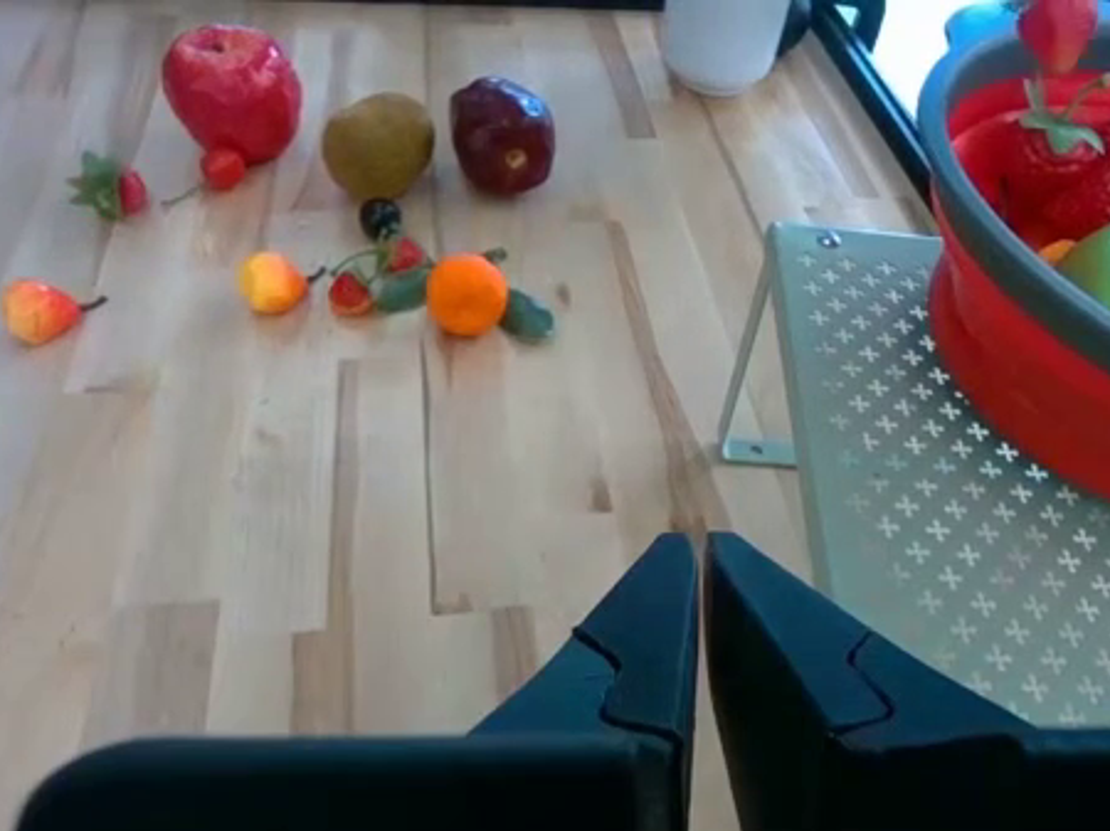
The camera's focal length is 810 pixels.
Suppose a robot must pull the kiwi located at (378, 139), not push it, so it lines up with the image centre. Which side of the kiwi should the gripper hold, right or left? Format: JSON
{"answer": "right"}
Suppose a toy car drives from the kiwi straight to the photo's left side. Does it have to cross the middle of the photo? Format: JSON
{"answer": "no"}
